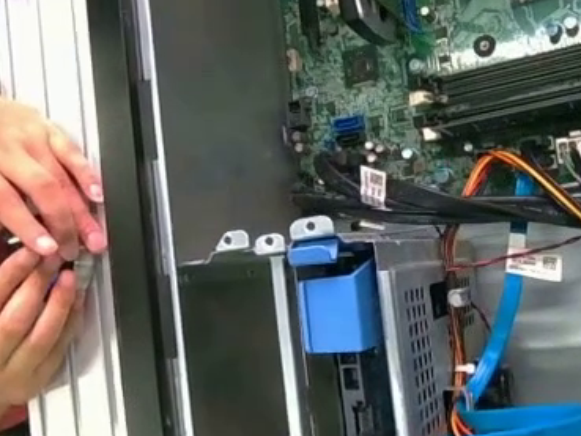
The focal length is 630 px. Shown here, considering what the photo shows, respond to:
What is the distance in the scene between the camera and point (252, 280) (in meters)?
0.33

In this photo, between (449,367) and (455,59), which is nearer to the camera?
(449,367)

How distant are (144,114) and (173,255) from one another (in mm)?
57

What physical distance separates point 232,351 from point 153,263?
78mm

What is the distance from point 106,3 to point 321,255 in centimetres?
13.4

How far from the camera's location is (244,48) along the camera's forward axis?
0.34 m

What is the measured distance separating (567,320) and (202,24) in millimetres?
240

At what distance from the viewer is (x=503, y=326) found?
275 millimetres

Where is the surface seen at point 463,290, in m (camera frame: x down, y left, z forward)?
(0.033, -0.079, 0.279)

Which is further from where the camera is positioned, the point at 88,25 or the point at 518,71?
the point at 518,71

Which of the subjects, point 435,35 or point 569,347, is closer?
point 569,347

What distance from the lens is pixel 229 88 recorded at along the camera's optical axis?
31.5 cm

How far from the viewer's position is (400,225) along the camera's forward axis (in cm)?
31.5

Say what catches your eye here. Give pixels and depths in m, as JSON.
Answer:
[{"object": "cage", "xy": [414, 361], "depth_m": 0.238}]

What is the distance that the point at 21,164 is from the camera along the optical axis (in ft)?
1.53

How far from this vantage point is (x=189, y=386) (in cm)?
23.8

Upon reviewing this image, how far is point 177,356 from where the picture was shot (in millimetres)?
238

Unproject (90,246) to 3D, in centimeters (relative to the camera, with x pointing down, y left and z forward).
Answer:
(2.2, 15.1, 48.1)
